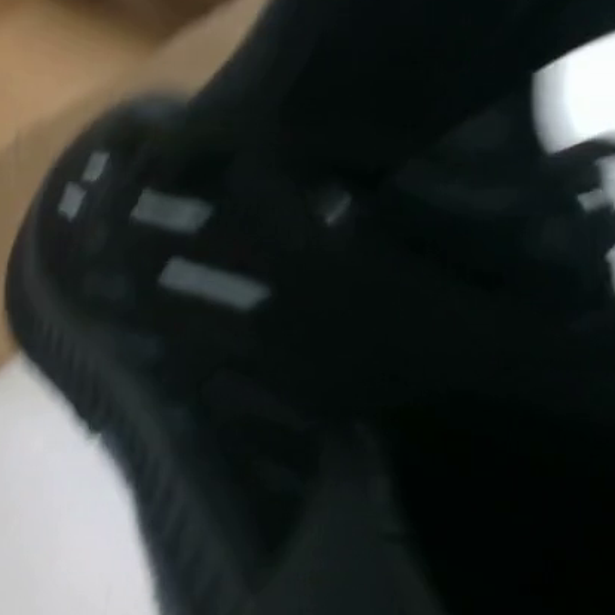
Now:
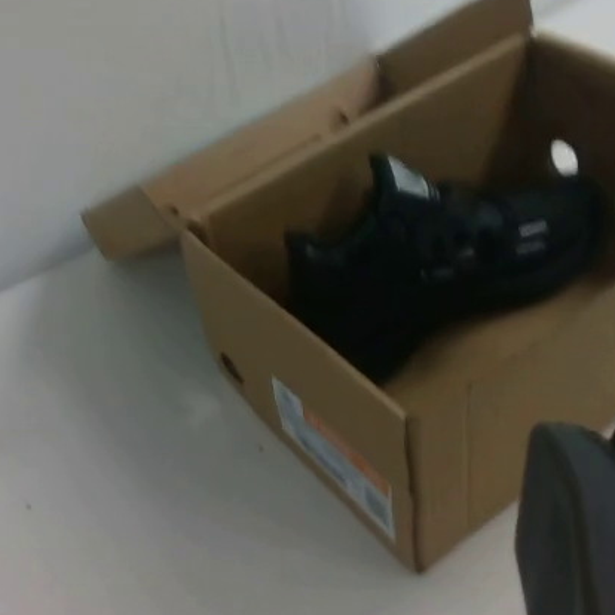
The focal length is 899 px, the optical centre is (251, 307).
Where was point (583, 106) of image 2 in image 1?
out of view
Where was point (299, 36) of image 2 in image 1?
out of view
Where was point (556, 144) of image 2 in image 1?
out of view
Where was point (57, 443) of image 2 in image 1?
out of view
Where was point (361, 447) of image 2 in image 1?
out of view
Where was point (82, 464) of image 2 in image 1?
out of view
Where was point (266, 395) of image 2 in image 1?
out of view
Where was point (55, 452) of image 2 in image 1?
out of view
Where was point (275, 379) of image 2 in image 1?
out of view
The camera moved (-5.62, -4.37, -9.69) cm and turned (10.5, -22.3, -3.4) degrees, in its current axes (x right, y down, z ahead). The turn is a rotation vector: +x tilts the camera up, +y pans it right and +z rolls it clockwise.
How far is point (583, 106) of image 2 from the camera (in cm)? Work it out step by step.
In image 1: out of view, so can't triangulate
Estimated depth ≈ 65.9 cm
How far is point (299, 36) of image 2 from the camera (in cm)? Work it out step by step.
In image 1: out of view, so can't triangulate
Estimated depth ≈ 80.8 cm
